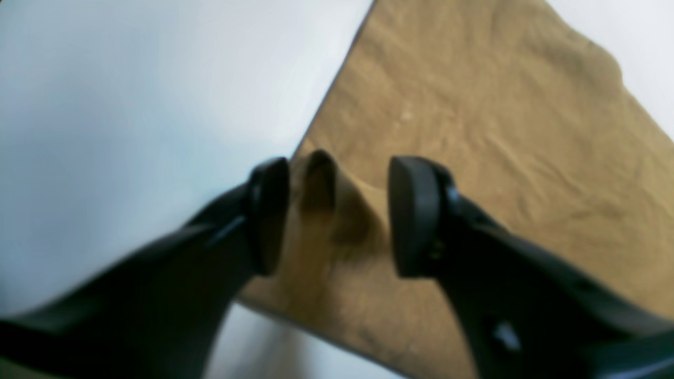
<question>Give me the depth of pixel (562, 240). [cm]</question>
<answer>Estimated at 19.8cm.</answer>
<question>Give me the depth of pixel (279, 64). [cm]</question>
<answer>Estimated at 16.4cm.</answer>
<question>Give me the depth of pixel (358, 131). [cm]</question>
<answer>Estimated at 17.0cm.</answer>
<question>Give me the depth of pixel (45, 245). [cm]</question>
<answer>Estimated at 13.4cm.</answer>
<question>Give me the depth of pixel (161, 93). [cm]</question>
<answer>Estimated at 14.9cm.</answer>
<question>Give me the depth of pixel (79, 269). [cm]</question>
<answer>Estimated at 13.6cm.</answer>
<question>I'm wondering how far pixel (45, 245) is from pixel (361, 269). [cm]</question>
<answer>Roughly 15.7cm in a straight line.</answer>
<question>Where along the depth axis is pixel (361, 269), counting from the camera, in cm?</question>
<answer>Depth: 16.4cm.</answer>
